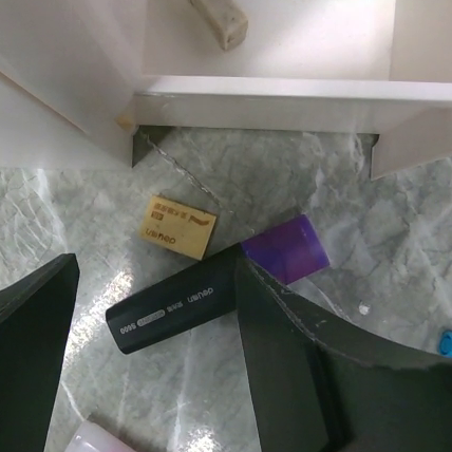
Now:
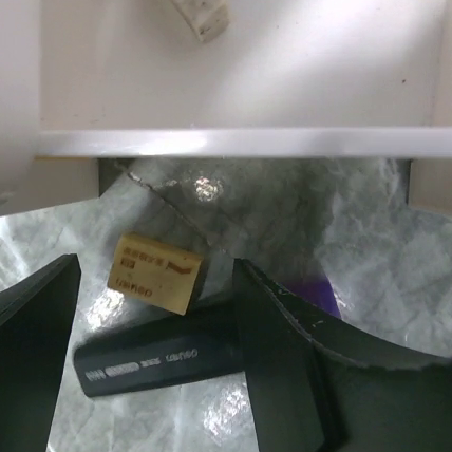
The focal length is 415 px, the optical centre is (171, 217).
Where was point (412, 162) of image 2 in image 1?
[373, 145]
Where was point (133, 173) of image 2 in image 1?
[161, 149]
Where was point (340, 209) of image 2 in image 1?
[321, 181]
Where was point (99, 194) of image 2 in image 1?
[132, 165]
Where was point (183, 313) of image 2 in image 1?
[200, 257]
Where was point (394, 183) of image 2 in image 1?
[360, 162]
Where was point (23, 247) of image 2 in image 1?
[61, 209]
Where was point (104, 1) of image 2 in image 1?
[146, 18]
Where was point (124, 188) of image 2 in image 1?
[153, 161]
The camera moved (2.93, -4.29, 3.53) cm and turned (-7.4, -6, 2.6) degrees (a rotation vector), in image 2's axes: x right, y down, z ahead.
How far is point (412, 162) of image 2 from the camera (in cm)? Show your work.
In image 1: (373, 145)
Lens distortion: small
With the camera's turn undone = (373, 145) rotated by (7.4, 6, -2.6) degrees = (433, 71)
Disparity in y = 71 - 162 = -91 px
Pixels from centre = 71 - 217 = -146 px
Depth = (focal length × move down - pixels from centre × move ahead) / disparity = (415 × (-4.29) - (-146) × 3.53) / (-91) = (-1780.35 - (-515.38)) / (-91) = -1264.97 / (-91) = 13.9 cm
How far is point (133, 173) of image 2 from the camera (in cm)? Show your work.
In image 1: (161, 149)
Lens distortion: small
With the camera's turn undone = (161, 149) rotated by (7.4, 6, -2.6) degrees = (201, 92)
Disparity in y = 92 - 173 = -81 px
Pixels from centre = 92 - 217 = -125 px
Depth = (focal length × move down - pixels from centre × move ahead) / disparity = (415 × (-4.29) - (-125) × 3.53) / (-81) = (-1780.35 - (-441.25)) / (-81) = -1339.1 / (-81) = 16.5 cm
